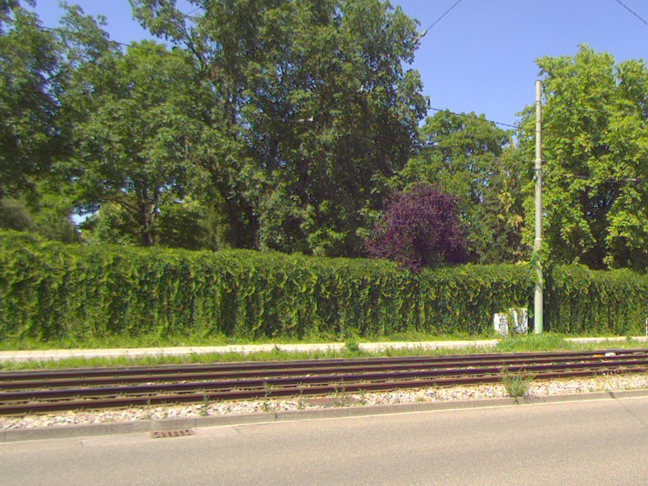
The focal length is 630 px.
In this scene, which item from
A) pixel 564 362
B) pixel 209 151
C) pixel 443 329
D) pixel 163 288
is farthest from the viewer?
pixel 209 151

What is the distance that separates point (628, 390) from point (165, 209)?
120ft

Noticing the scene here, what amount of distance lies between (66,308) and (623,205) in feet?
78.0

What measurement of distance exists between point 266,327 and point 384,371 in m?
9.13

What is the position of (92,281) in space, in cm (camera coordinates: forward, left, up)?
(1966, 656, -112)

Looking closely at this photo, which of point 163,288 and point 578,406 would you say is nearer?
point 578,406

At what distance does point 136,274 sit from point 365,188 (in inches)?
435

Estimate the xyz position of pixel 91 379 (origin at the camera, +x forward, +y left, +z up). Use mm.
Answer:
(12503, 4258, -2472)

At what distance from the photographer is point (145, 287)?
20.2 metres

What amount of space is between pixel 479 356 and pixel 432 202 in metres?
9.37

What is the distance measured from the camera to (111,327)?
19.8 m

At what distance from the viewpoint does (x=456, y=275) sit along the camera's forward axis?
24395mm

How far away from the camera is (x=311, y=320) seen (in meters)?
22.1

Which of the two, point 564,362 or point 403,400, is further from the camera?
point 564,362

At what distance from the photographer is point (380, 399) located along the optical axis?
8900mm

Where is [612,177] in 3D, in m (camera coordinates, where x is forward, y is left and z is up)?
(33.59, -16.06, 3.64)

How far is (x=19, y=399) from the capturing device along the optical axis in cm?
1053

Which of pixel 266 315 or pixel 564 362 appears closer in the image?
pixel 564 362

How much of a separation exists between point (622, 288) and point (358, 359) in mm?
17633

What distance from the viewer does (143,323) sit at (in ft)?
66.1

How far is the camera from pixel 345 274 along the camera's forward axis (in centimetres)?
2266

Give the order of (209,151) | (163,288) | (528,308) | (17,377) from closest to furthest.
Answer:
(17,377) < (163,288) < (528,308) < (209,151)

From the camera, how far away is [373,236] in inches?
956
